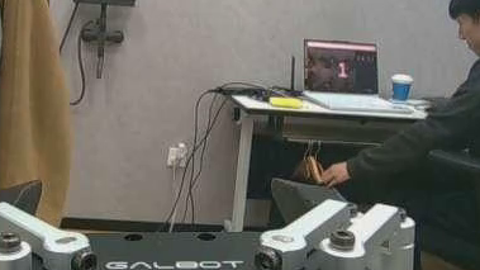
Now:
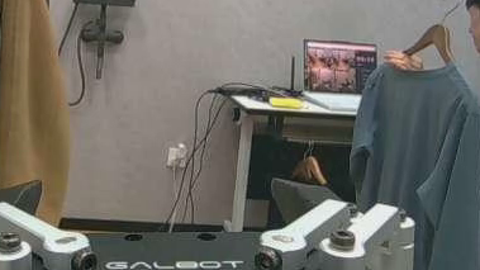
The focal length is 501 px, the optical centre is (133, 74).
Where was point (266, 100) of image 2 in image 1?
[266, 100]
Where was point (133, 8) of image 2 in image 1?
[134, 7]
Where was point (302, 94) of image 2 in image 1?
[302, 94]
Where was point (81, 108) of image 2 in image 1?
[82, 108]
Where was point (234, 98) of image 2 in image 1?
[235, 97]
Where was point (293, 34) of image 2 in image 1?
[293, 34]
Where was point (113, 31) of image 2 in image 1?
[113, 30]
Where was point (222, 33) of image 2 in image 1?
[222, 33]
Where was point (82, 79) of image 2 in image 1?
[83, 79]
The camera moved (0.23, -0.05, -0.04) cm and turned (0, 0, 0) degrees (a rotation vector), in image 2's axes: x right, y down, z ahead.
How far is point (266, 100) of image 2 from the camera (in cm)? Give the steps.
Same point in image 1: (266, 100)
Lens distortion: small
With the camera's turn undone = (266, 100) rotated by (0, 0, 0) degrees = (266, 100)
Disparity in x = 266 - 266 = 0 px, too small to triangulate
Depth by eye: about 196.4 cm
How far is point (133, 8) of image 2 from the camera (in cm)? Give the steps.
Same point in image 1: (134, 7)
Lens distortion: small
With the camera's turn undone = (134, 7) rotated by (0, 0, 0) degrees = (134, 7)
Disparity in x = 134 - 133 = 1 px, too small to triangulate
Depth by eye: about 228.9 cm
